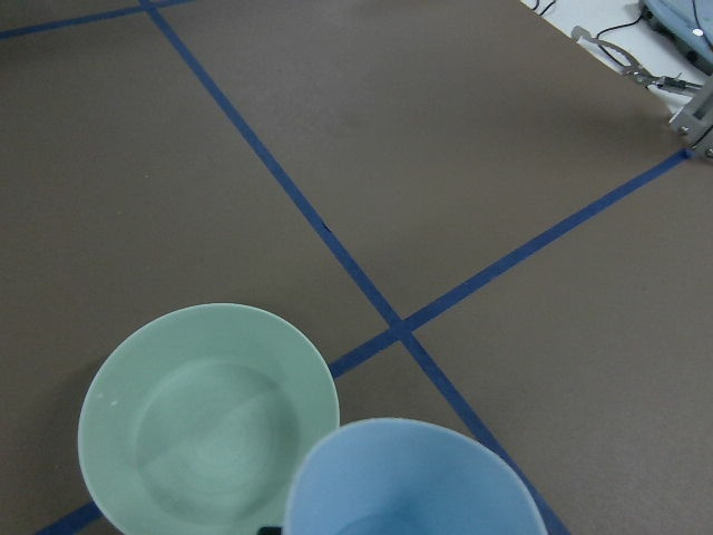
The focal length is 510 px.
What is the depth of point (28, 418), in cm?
27.4
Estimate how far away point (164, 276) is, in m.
0.334
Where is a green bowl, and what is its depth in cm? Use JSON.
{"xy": [208, 406], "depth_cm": 28.8}
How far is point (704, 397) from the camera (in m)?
0.348
